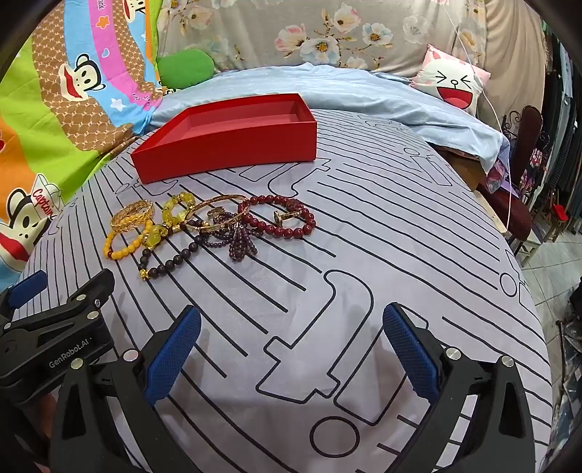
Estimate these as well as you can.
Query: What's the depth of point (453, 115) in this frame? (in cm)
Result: Looks like 48 cm.
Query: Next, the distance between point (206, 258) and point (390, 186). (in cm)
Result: Best guess: 20 cm.
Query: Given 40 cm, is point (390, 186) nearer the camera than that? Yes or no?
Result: Yes.
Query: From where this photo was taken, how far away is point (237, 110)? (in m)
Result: I'd say 0.39 m.
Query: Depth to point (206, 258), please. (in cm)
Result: Its depth is about 17 cm.
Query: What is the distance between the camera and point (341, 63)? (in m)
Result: Depth: 0.96 m.
